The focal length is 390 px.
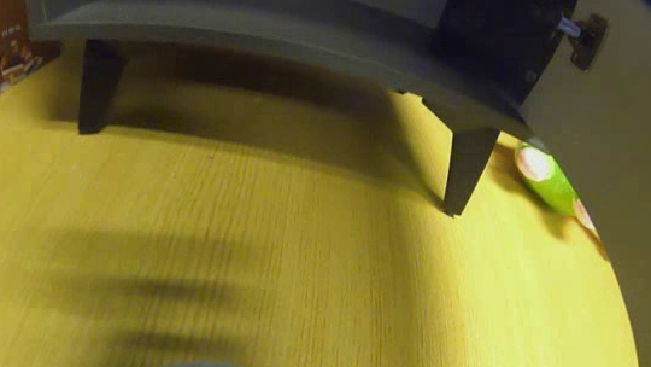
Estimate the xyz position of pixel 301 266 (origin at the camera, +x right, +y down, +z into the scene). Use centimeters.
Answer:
(-1.3, 5.2, 21.3)

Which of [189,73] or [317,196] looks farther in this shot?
[189,73]

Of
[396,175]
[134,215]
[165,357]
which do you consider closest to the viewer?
[165,357]

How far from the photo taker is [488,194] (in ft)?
1.109

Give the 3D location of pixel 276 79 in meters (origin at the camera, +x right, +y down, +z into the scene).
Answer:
(-0.039, -0.116, 0.368)

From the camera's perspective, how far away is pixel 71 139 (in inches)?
9.38

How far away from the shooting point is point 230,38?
0.216 metres

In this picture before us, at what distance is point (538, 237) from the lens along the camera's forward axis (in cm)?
32.6

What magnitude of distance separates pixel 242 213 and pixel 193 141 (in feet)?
0.255

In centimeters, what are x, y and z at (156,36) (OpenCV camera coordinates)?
(-8.8, -10.6, 20.7)

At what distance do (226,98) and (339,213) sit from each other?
0.149m

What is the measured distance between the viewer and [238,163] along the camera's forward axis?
0.853ft

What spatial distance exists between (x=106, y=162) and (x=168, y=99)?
0.094m

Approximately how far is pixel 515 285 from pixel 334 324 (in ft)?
0.524

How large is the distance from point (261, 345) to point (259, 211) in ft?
0.306

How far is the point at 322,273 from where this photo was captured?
0.702ft

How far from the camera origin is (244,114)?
12.08 inches

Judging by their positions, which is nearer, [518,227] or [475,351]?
[475,351]

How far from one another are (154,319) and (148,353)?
0.020m

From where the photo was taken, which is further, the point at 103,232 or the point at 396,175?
the point at 396,175

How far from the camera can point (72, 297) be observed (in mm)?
155

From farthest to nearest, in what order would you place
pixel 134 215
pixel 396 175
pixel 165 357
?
1. pixel 396 175
2. pixel 134 215
3. pixel 165 357

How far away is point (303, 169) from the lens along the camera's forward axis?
0.275m
